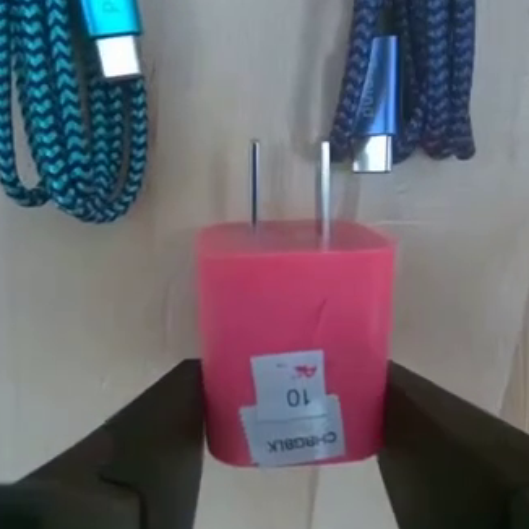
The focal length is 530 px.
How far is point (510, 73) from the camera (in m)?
0.11
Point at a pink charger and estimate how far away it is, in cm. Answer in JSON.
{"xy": [292, 275], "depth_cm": 8.4}
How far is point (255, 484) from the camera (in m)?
0.13
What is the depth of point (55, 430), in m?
0.12
